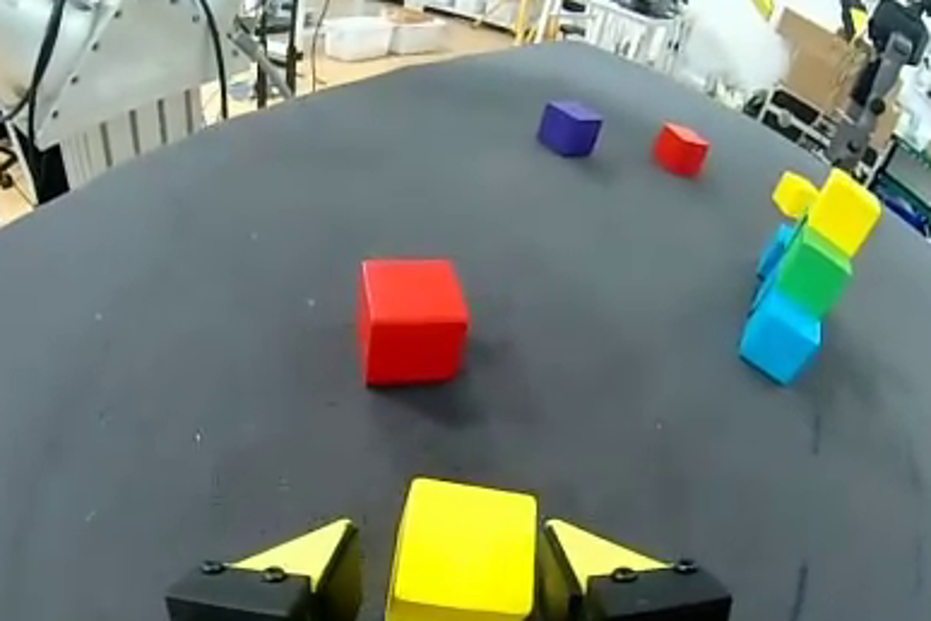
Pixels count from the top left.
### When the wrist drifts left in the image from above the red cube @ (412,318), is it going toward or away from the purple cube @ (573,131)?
away from

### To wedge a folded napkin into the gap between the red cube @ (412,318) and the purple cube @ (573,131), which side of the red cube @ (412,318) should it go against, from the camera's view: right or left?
right

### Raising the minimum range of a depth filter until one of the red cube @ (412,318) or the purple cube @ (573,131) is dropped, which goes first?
the red cube

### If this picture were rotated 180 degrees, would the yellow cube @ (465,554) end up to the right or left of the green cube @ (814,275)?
right

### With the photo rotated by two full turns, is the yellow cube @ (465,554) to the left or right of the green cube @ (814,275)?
left

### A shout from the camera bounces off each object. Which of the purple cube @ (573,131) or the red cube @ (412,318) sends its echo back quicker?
the red cube

